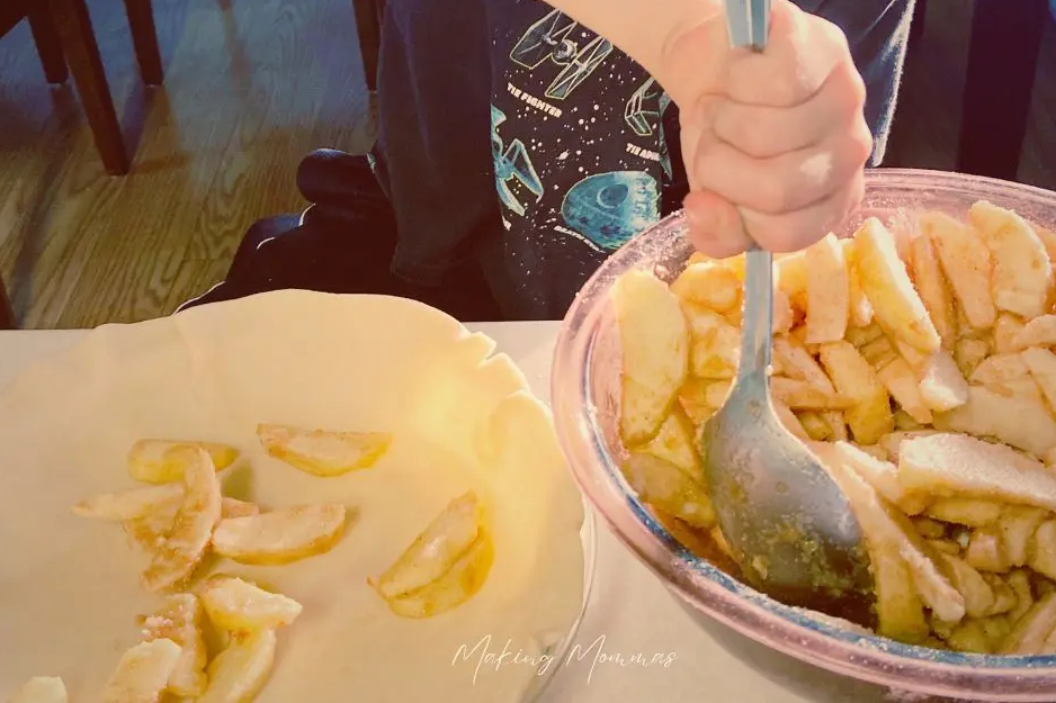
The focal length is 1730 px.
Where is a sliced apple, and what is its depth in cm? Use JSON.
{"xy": [187, 526], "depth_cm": 66.5}
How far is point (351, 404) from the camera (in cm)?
71.4
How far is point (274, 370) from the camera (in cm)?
72.2
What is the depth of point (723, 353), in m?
0.651
